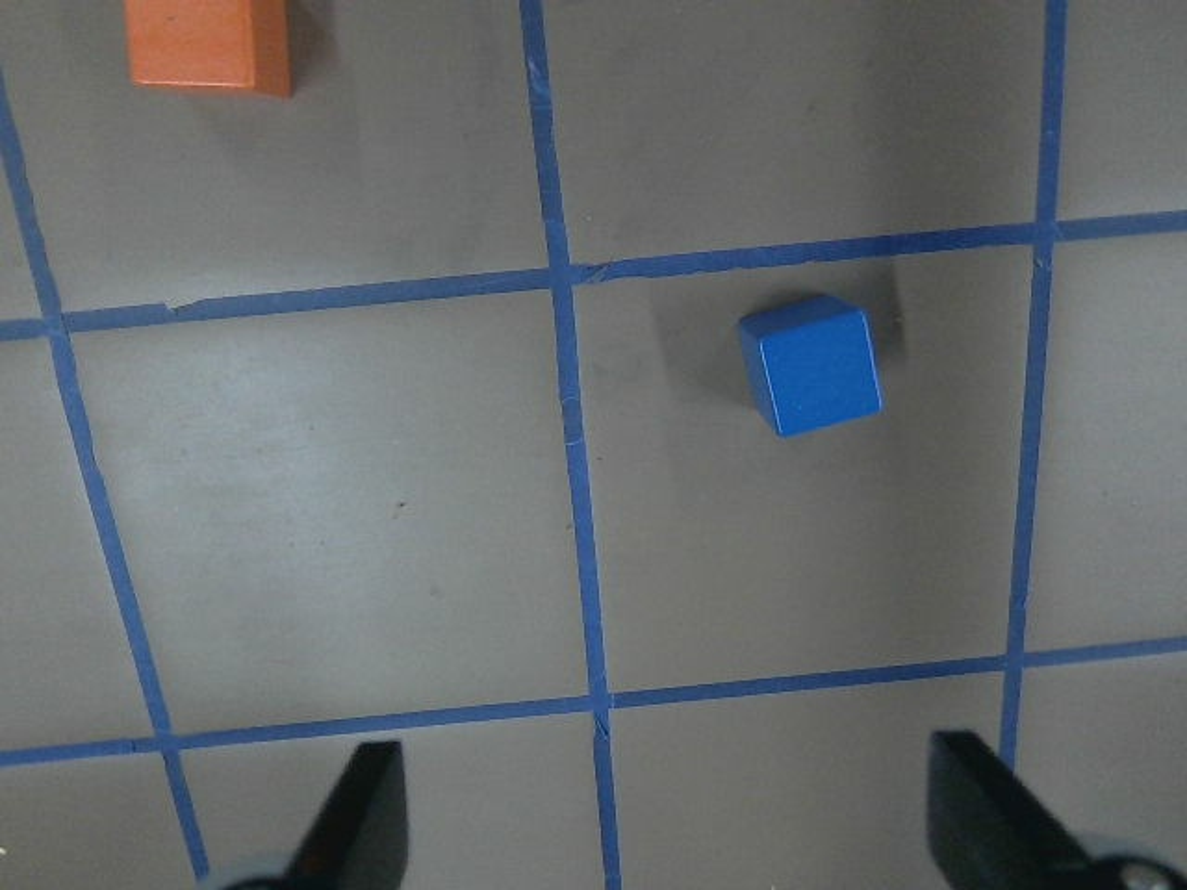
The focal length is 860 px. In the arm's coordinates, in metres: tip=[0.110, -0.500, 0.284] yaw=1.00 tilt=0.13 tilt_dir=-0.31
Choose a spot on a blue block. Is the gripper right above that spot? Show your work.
Blue block: pixel (809, 351)
Going straight down, the gripper lands at: (602, 429)
Gap right in the image ≈ 0.090 m
Gap up in the image ≈ 0.043 m
Image right, in the arm's axes = (cos(yaw), sin(yaw)) = (cos(1.00), sin(1.00)) = (0.540, 0.841)
Image up, in the arm's axes = (-sin(yaw), cos(yaw)) = (-0.841, 0.540)
Move = gap right × image right + gap up × image up = 0.090 × (0.540, 0.841) + 0.043 × (-0.841, 0.540) = (0.012, 0.099) m
Target = tip + move = (0.110, -0.500) + (0.012, 0.099) = (0.122, -0.401) m
Distance to move = √(0.012² + 0.099²) = 0.100 m
Lined up (within 0.02 m)? 0.100 ≥ 0.02, so no
